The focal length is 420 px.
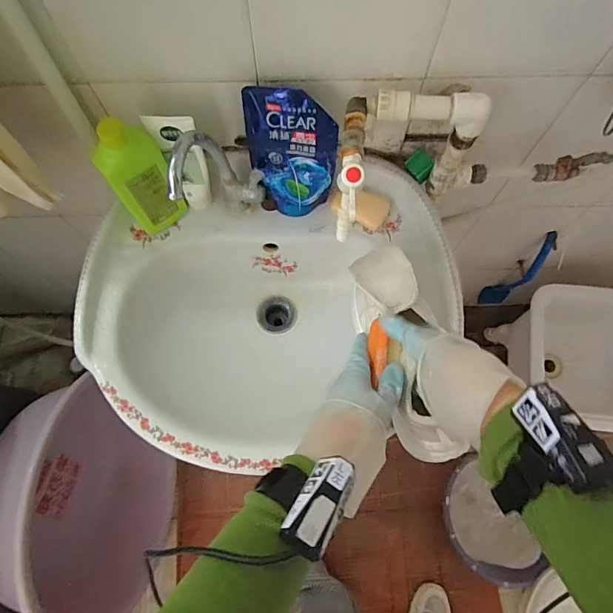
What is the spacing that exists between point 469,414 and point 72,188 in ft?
2.52

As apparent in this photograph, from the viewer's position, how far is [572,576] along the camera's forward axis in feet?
0.91

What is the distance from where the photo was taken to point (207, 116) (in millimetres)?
548

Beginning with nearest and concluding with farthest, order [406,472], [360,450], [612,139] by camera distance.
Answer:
[360,450] < [612,139] < [406,472]

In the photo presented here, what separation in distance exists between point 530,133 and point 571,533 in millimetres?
556

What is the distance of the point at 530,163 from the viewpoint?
65.2 cm

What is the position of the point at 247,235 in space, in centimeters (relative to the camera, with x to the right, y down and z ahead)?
(-9.2, -11.1, 65.9)

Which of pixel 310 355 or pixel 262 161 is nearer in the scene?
pixel 262 161

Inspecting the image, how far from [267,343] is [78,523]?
2.395 ft

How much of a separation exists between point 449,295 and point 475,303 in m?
0.70

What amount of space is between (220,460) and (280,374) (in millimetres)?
205

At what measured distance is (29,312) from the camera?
124.3cm

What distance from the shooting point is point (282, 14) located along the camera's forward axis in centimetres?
44.7

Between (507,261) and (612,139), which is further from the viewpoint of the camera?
(507,261)

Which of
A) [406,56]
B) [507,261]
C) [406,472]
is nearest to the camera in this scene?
[406,56]

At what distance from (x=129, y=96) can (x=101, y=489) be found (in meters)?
0.96

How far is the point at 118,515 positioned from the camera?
1.10m

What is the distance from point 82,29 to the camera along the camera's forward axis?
0.44m

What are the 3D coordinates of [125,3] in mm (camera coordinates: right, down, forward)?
(-180, -301, 418)

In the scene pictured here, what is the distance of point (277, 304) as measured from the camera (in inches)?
28.38

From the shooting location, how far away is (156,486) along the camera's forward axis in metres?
1.21

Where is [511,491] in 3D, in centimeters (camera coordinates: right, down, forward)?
(15.6, 14.0, 32.0)

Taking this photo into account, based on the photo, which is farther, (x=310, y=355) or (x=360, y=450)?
(x=310, y=355)
